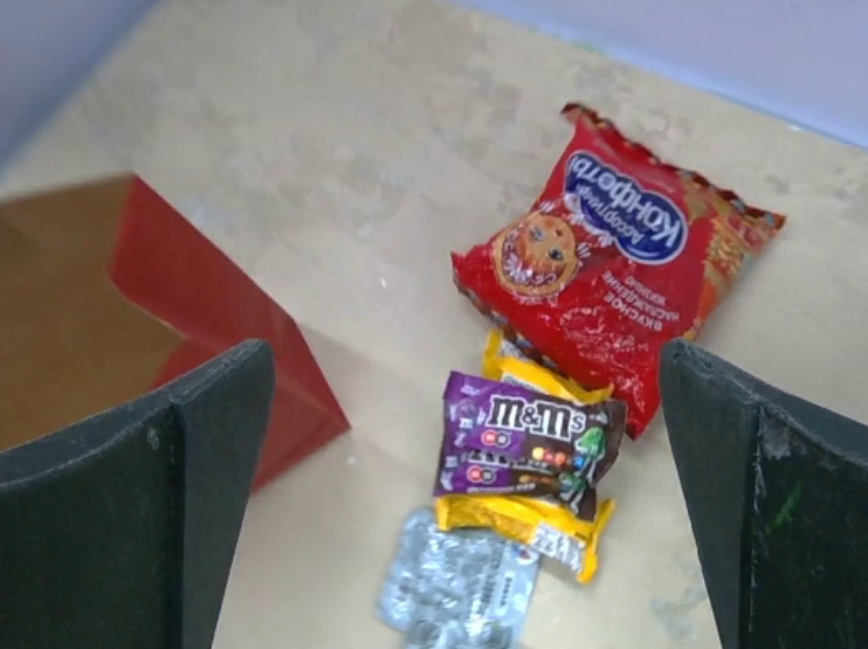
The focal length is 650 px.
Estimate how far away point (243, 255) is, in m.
0.61
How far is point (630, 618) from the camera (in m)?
0.47
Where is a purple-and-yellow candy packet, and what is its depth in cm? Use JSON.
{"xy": [529, 443], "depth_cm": 45.6}
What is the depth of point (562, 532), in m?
0.47
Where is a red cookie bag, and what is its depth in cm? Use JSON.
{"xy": [617, 268], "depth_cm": 50.3}
